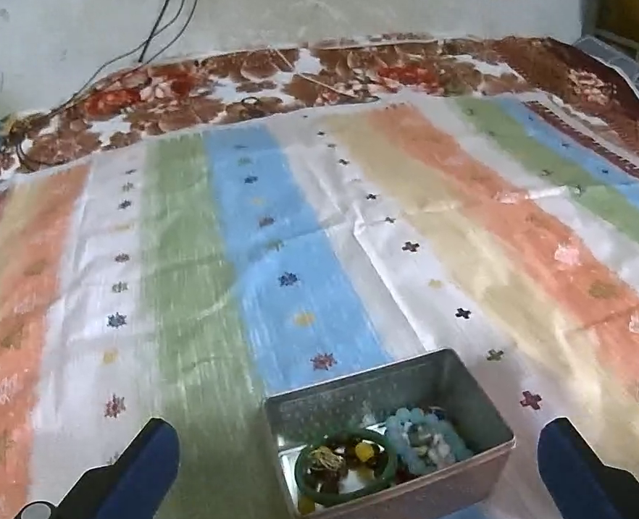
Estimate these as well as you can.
Weighing the point at x=14, y=179 against the point at x=98, y=327 for camera distance, the nearer is the point at x=98, y=327.
Seen from the camera, the point at x=275, y=249 lies at a depth of 513 millimeters.
Straight-line distance, the point at x=98, y=327 to the point at x=178, y=509: 227 millimeters.
When the point at x=302, y=477 and the point at x=404, y=270 are compared by distance to the camera, the closer is the point at x=302, y=477.
Looking through the camera, the point at x=409, y=434 is about 307 millimeters away.
